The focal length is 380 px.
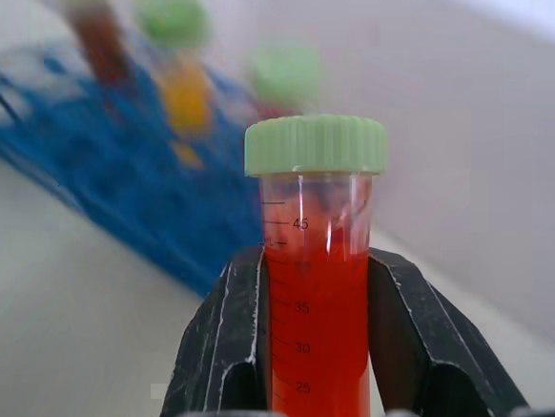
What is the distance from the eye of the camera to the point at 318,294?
0.081 metres

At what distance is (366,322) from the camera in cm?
8.7

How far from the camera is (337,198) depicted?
80mm

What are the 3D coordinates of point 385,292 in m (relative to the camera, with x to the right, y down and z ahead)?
(0.023, 0.018, 0.077)

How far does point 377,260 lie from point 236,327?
38 mm

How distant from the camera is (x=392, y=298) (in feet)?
0.239

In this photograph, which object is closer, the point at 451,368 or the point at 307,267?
the point at 451,368

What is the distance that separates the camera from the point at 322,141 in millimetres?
76

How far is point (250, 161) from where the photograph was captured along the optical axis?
0.085 meters

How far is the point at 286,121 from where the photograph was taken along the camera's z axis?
78mm

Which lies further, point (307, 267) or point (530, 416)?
point (307, 267)

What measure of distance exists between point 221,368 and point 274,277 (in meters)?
0.032

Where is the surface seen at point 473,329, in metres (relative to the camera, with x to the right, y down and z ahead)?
(0.034, 0.021, 0.063)

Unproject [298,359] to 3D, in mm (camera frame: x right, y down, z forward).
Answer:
(5, 35, 85)

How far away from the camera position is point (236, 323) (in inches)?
2.47

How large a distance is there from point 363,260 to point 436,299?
0.020m

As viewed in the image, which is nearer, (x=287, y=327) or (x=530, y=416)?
(x=530, y=416)

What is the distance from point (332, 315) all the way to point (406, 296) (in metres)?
0.019

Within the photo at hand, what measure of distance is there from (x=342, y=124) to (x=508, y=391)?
5.4cm

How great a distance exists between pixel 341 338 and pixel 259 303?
26mm

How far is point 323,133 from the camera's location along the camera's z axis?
7.6 cm
